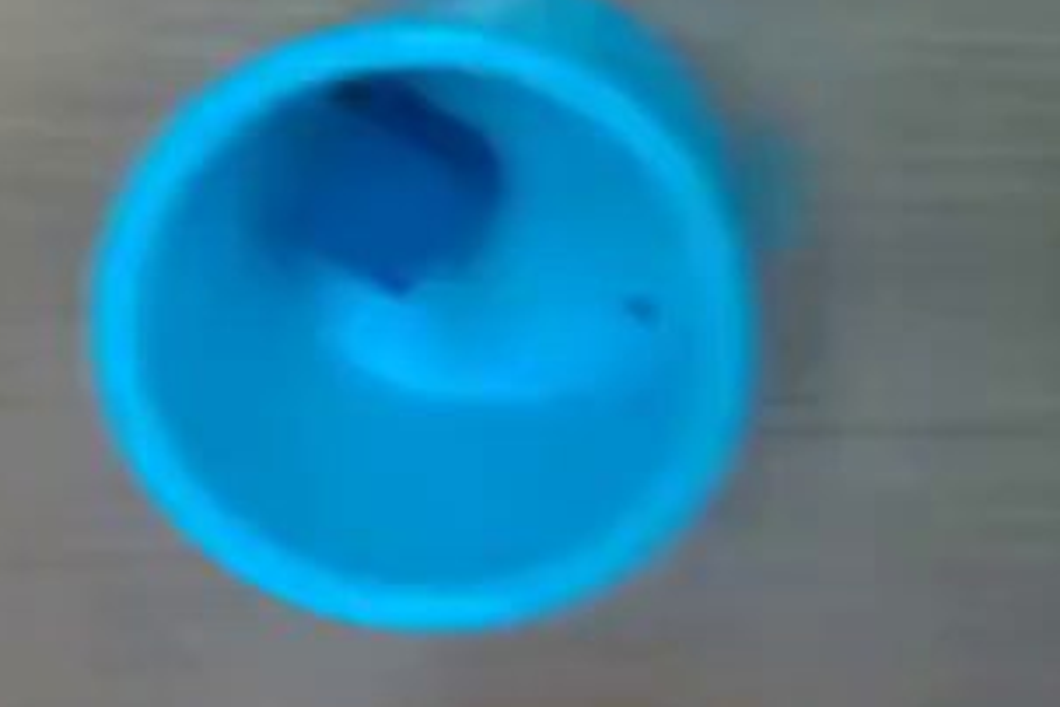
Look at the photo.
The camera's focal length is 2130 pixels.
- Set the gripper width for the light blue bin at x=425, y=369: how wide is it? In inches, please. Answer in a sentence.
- From the image, the width of the light blue bin at x=425, y=369 is estimated at 4.0 inches.
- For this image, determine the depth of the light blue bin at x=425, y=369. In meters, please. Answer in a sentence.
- The light blue bin at x=425, y=369 is at a depth of 0.399 meters.
